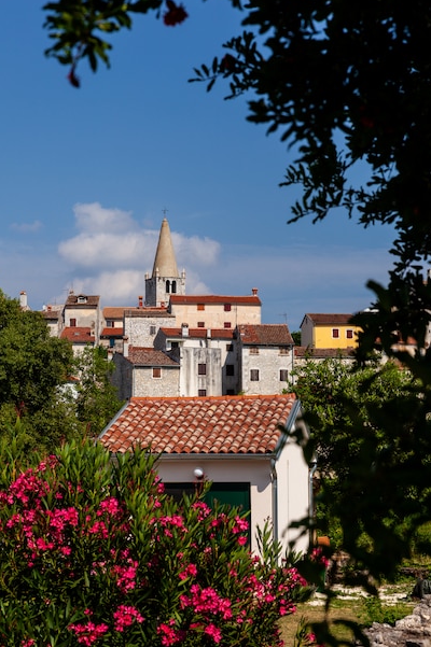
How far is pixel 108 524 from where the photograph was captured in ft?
26.9

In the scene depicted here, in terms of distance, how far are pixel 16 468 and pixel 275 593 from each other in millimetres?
3017

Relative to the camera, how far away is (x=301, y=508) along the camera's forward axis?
70.0 ft

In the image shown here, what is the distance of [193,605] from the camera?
781cm

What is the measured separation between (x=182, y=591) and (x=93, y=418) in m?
42.5

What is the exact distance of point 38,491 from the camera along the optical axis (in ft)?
28.1

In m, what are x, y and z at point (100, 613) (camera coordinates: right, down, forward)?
(-1.06, 2.67, 7.78)

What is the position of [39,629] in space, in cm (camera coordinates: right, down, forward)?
(-164, 285, 789)

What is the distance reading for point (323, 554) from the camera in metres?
2.84

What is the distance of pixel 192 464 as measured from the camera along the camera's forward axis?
734 inches

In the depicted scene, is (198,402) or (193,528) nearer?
(193,528)

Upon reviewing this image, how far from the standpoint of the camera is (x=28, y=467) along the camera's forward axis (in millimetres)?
8950

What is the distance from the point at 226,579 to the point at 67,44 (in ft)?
22.8

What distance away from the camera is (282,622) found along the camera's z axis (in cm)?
1715

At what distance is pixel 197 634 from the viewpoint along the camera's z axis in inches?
314

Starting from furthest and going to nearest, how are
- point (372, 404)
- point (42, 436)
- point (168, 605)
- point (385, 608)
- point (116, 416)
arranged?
point (42, 436), point (116, 416), point (385, 608), point (168, 605), point (372, 404)

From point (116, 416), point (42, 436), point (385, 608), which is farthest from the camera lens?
point (42, 436)

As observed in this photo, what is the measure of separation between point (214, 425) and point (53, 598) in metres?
11.7

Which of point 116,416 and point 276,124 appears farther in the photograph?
point 116,416

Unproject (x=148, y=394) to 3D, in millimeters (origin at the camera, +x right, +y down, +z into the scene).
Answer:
(-6198, 6547, 77867)

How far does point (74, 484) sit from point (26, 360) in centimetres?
3425

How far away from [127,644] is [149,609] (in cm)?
41

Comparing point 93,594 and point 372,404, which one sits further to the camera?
point 93,594
